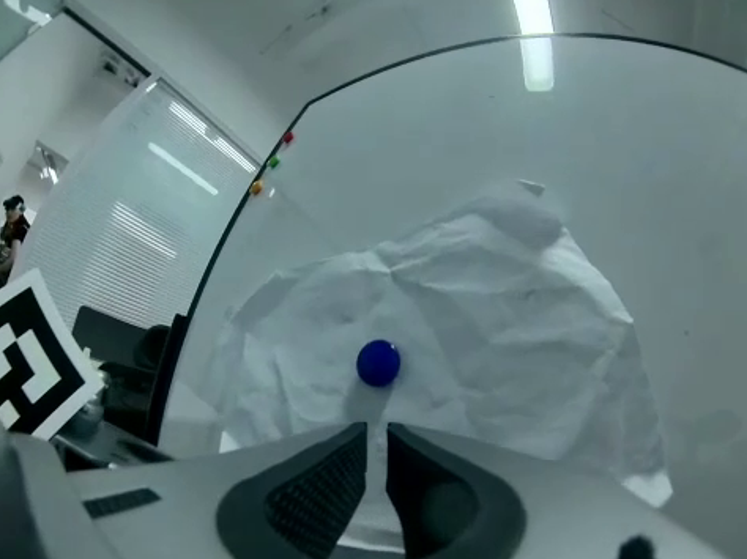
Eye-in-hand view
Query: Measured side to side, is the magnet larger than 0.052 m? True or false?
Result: false
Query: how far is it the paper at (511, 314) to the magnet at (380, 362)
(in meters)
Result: It's about 0.082 m.
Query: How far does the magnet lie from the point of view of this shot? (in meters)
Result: Depth: 0.143 m.
